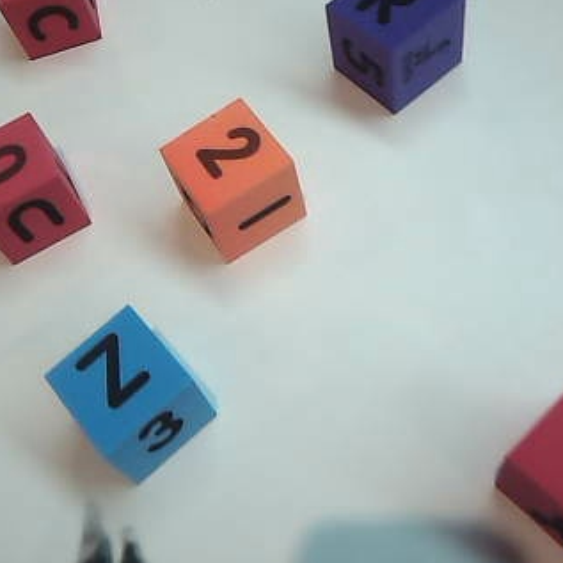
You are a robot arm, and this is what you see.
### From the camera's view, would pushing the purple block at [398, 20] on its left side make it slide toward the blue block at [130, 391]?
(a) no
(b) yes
(a) no

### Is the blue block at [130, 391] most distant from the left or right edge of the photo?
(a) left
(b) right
(b) right

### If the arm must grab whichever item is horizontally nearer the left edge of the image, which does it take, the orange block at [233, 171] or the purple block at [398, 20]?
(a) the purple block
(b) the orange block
(b) the orange block

